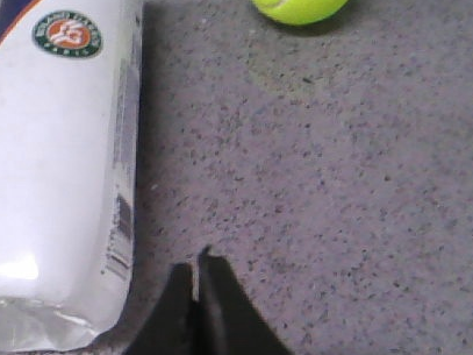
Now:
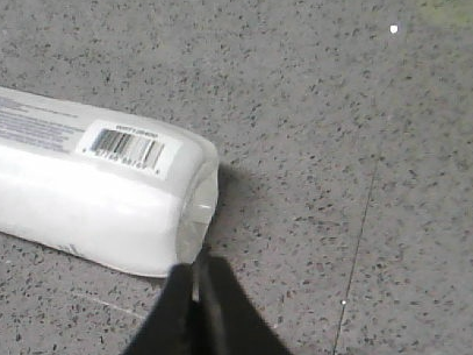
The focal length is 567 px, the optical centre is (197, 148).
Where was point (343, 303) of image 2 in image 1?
hidden
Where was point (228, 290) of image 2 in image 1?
on the gripper
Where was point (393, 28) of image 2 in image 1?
out of view
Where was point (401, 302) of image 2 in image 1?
hidden
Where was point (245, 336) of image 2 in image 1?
on the gripper
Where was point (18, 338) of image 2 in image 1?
out of view
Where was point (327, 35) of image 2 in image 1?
out of view
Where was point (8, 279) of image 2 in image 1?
out of view
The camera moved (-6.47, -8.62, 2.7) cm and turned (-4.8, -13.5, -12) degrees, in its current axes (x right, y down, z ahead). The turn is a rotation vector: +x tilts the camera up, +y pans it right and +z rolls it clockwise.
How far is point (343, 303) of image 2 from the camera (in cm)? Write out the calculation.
In image 1: hidden, so can't triangulate
Depth ≈ 26.2 cm
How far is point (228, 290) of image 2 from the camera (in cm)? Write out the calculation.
In image 1: it moves with the camera, so can't triangulate
Depth ≈ 9.9 cm
